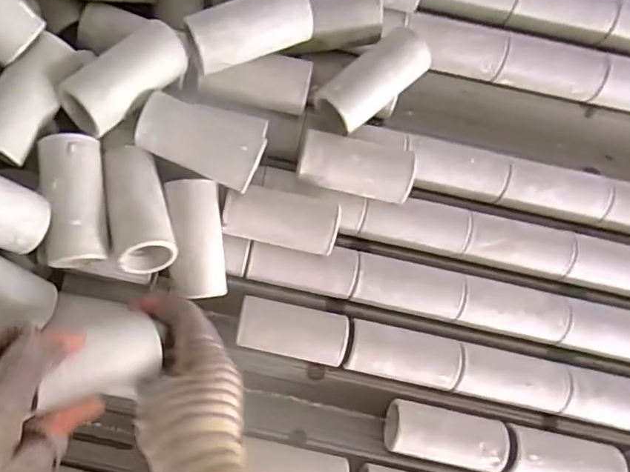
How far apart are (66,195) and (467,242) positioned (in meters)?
0.298

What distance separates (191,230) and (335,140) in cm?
12.2

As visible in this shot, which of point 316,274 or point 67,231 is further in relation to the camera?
point 316,274

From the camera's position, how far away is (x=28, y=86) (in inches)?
13.09

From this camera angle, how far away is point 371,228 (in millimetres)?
439

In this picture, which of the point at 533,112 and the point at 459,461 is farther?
the point at 533,112

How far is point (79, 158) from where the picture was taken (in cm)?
34.1

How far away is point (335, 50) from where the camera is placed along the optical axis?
45.2 cm

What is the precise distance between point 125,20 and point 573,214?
37.6cm

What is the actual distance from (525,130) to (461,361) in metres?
0.219

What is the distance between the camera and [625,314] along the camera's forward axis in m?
0.446

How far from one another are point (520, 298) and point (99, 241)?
0.313 m

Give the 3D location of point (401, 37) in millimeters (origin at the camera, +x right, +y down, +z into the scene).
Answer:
(61, -143, 418)

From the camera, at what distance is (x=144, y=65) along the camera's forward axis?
1.160 ft

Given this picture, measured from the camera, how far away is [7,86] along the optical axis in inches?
13.11

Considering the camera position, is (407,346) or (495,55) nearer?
(407,346)

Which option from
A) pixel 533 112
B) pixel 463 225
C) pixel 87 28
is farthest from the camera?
pixel 533 112

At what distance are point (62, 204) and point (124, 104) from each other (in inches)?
3.00

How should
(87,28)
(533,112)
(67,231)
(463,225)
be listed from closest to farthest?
1. (67,231)
2. (87,28)
3. (463,225)
4. (533,112)

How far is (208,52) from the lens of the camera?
1.199 ft

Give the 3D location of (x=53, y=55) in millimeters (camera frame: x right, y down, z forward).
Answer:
(-167, -116, 336)

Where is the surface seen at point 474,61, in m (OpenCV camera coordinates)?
(0.126, -0.140, 0.472)

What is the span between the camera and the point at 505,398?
43.0 cm
